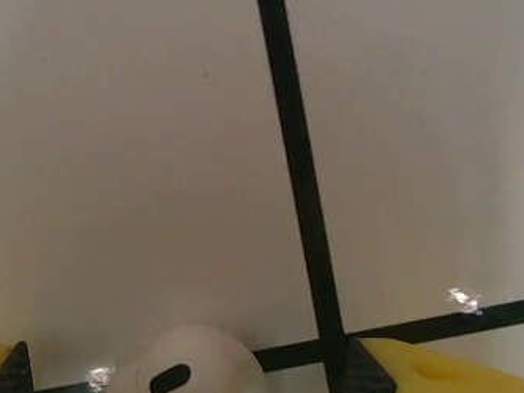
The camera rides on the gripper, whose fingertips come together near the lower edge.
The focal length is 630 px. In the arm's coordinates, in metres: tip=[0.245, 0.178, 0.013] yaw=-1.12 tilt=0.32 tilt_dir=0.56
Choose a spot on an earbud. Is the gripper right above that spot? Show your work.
Earbud: pixel (196, 382)
Spot straight below the gripper: (187, 375)
Offset right in the picture ≈ 0.001 m
Offset up in the picture ≈ -0.002 m
Picture right, in the arm's axes = (cos(yaw), sin(yaw)) = (cos(-1.12), sin(-1.12)) = (0.436, -0.900)
Picture up, in the arm's axes = (-sin(yaw), cos(yaw)) = (0.900, 0.436)
Move = offset right × picture right + offset up × picture up = 0.001 × (0.436, -0.900) + (-0.002) × (0.900, 0.436) = (-0.001, -0.002) m
Target = tip + move = (0.245, 0.178) + (-0.001, -0.002) = (0.244, 0.176) m
Distance to move = √((-0.001)² + (-0.002)²) = 0.002 m
Lined up (within 0.02 m)? 0.002 < 0.02, so yes
